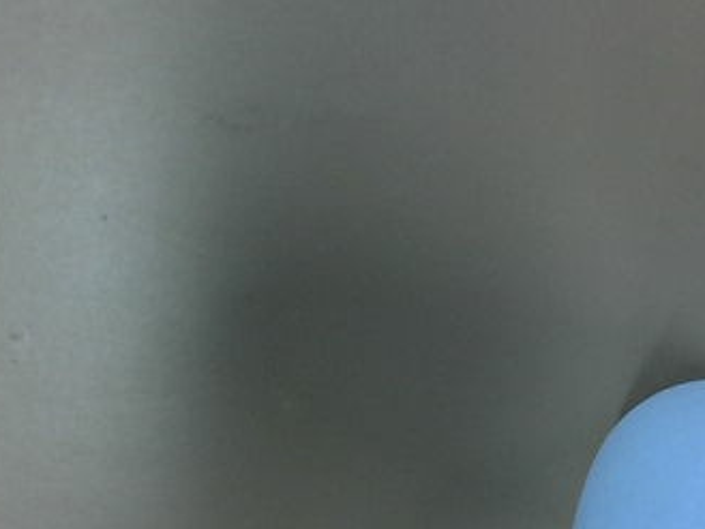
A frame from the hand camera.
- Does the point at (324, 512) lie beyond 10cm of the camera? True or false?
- True
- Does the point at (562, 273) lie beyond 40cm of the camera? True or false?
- False
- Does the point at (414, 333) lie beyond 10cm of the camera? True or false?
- True
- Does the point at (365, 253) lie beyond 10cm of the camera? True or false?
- True
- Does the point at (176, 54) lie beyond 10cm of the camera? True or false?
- True
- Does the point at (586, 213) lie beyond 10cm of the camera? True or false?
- True
